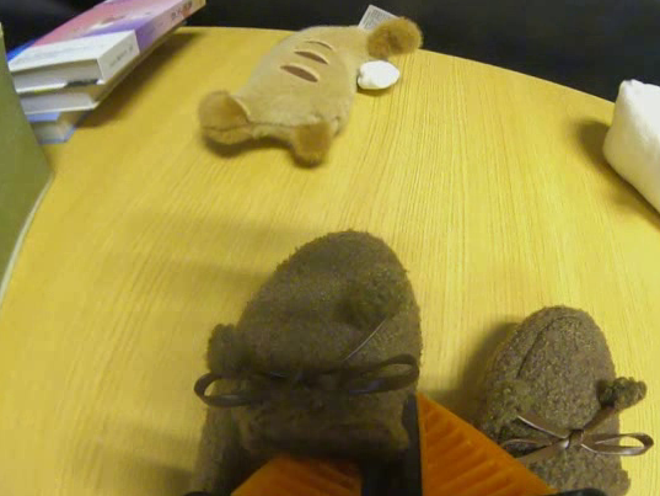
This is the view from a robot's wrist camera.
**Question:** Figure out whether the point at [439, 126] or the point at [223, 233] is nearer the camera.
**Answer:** The point at [223, 233].

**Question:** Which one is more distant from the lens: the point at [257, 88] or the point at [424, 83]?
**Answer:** The point at [424, 83].

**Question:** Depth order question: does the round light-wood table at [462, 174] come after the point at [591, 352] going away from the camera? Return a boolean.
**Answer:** True

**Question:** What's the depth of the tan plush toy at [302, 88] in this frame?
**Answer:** About 31.5 centimeters.

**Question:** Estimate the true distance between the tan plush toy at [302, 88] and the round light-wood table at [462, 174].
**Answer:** About 16.3 centimeters.

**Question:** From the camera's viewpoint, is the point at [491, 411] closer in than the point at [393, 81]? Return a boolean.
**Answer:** True

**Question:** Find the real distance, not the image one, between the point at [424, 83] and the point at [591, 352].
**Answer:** About 38.6 centimeters.

